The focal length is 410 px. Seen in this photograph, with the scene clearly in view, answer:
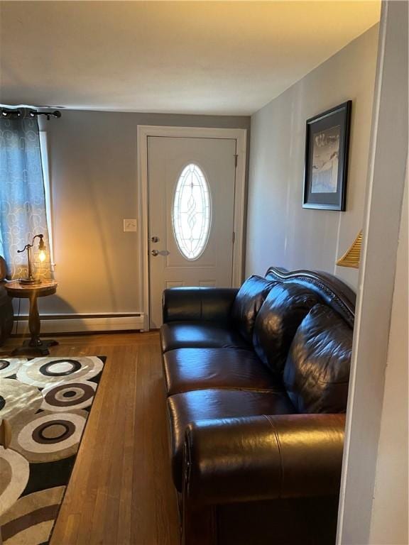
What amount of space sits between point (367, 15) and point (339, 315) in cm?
138

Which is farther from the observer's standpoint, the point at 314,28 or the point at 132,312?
the point at 132,312

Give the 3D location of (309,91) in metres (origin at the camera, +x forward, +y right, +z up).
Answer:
(2.68, 0.68, 1.17)

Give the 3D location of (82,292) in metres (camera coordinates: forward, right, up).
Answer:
(4.30, -1.26, -0.20)

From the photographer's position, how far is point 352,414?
72 cm

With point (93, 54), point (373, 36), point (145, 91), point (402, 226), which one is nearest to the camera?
point (402, 226)

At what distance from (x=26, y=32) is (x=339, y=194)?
6.03 feet

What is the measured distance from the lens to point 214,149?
423cm

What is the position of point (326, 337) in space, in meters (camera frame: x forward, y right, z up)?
(1.86, 0.55, -0.29)

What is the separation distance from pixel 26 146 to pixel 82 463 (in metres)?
2.90

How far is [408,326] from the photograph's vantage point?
23.4 inches

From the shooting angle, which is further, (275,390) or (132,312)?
(132,312)

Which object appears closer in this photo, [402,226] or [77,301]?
[402,226]

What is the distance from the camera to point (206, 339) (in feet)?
9.16

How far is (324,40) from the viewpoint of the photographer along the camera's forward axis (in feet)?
7.02

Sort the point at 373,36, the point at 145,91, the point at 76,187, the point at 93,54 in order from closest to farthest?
the point at 373,36 < the point at 93,54 < the point at 145,91 < the point at 76,187

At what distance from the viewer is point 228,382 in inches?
85.0

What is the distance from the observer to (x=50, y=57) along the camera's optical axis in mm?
2469

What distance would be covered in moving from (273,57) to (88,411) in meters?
2.48

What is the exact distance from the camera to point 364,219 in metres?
0.68

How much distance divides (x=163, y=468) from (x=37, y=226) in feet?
8.88

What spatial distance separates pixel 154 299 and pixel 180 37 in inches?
109

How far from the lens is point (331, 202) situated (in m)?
2.38
